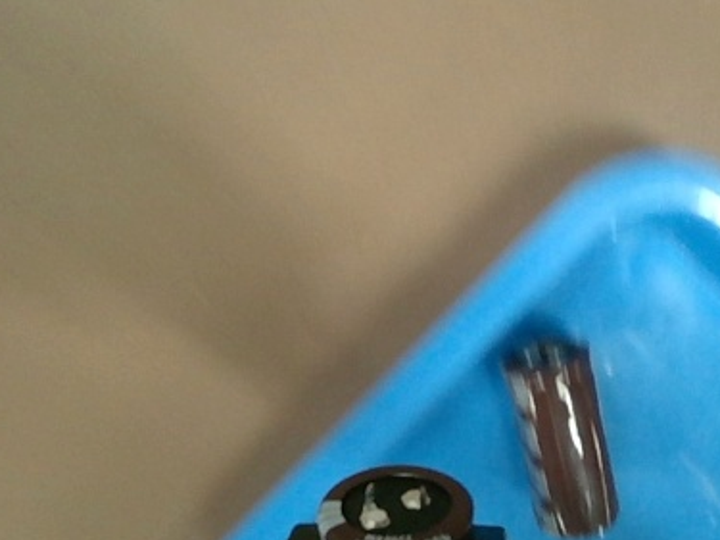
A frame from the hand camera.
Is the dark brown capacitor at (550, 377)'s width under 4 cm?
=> yep
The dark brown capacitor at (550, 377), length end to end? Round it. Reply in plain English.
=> Measured end to end, the dark brown capacitor at (550, 377) is approximately 6 cm.
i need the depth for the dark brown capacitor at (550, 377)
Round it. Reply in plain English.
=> From the lens, the dark brown capacitor at (550, 377) is about 23 cm away.
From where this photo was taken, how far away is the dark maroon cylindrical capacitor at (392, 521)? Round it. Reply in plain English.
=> The depth of the dark maroon cylindrical capacitor at (392, 521) is 14 cm.
